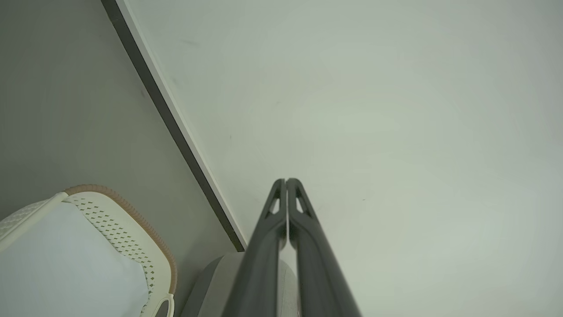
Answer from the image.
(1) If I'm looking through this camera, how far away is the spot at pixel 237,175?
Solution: 78.2 cm
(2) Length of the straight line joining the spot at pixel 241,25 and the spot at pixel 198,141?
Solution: 37.4 cm
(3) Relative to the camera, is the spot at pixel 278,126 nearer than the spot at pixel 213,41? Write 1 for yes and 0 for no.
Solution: 0
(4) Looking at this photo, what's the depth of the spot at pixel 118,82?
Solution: 54.9 cm
